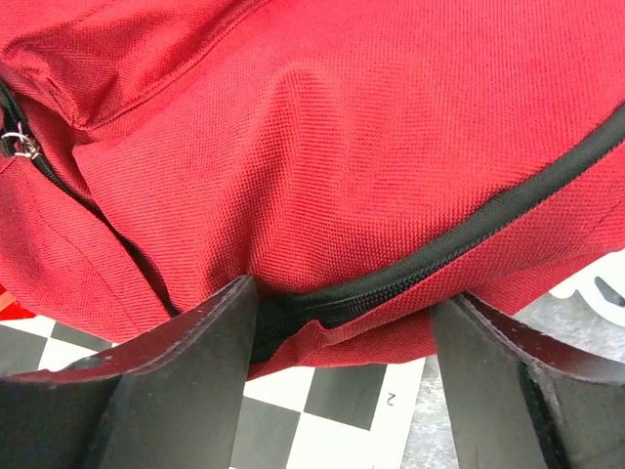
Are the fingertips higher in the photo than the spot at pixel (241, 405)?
Yes.
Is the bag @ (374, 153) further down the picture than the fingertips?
No.
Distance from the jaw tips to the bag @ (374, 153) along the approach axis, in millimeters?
About 10mm.
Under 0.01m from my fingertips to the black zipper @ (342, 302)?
No.
